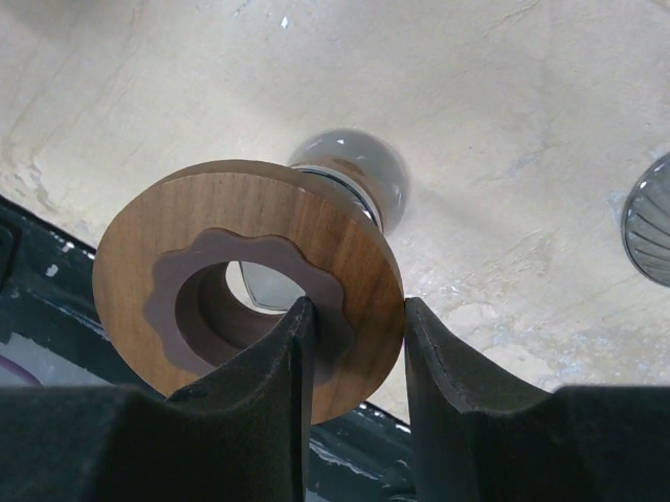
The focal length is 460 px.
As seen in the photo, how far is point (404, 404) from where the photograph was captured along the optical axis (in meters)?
0.391

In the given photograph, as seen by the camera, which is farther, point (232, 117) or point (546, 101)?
point (232, 117)

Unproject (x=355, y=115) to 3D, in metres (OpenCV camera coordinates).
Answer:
(0.015, -0.095, 0.320)

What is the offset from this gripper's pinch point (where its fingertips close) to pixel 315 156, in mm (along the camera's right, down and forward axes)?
(-22, -86, 185)

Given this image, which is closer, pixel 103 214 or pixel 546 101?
pixel 546 101

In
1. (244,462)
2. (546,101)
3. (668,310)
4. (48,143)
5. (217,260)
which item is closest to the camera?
(244,462)

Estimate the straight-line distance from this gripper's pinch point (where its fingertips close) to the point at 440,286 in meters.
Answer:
0.214

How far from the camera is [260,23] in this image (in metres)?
0.312

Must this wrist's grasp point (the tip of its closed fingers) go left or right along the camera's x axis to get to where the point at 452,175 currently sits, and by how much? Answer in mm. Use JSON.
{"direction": "right", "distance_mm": 76}

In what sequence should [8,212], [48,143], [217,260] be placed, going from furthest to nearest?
[8,212]
[48,143]
[217,260]

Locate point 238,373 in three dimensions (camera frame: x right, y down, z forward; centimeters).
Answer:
(-1.8, 2.3, 8.5)

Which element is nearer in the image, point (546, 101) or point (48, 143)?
point (546, 101)

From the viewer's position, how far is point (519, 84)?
295 millimetres

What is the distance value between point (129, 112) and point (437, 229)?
245 millimetres

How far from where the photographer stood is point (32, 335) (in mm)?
423

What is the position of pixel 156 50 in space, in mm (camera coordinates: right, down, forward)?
(-125, -141, 330)

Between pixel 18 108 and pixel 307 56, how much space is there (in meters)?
0.229

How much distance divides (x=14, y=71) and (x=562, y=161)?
1.329ft

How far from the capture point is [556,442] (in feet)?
0.109

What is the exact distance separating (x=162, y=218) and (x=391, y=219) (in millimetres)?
223

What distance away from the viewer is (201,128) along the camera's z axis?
34.2cm

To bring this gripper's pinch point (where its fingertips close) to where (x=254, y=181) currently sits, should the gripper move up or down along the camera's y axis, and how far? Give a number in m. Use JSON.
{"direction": "up", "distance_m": 0.036}

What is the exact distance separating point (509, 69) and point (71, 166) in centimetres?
33.5

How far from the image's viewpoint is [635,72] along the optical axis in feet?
0.918

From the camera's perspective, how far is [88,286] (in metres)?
0.402

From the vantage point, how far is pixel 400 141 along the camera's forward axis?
1.052 ft

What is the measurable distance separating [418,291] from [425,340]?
258 millimetres
